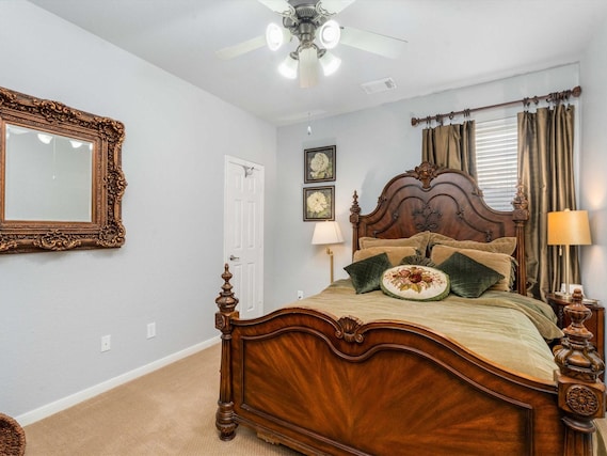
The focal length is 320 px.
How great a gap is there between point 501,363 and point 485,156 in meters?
2.44

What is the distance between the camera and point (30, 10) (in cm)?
203

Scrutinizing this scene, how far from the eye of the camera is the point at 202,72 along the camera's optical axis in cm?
297

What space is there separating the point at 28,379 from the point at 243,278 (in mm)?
2247

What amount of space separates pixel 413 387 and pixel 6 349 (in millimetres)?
2366

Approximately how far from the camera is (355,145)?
395 centimetres

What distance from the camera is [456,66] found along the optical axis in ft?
9.53

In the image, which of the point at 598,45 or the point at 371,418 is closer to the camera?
the point at 371,418

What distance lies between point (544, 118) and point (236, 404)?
3.36 meters

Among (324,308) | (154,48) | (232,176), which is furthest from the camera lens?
(232,176)

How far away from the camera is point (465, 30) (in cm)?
238

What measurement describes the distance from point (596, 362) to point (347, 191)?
3066mm

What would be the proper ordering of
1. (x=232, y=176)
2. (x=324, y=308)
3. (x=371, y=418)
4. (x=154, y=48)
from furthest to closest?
(x=232, y=176) → (x=154, y=48) → (x=324, y=308) → (x=371, y=418)

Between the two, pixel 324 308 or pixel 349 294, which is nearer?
pixel 324 308

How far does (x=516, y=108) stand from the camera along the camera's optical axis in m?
3.11

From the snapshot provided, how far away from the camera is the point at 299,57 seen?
1957 millimetres

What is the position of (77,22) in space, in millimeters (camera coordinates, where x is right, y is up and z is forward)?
(-1604, 1451, 2235)

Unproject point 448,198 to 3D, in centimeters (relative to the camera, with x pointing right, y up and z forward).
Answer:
(141, 29, 323)

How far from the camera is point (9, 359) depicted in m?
1.95

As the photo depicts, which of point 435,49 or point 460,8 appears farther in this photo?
point 435,49

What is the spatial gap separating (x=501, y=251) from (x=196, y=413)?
109 inches

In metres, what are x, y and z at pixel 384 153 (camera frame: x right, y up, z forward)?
(0.92, 0.86, 3.77)

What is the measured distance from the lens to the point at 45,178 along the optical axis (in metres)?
2.10
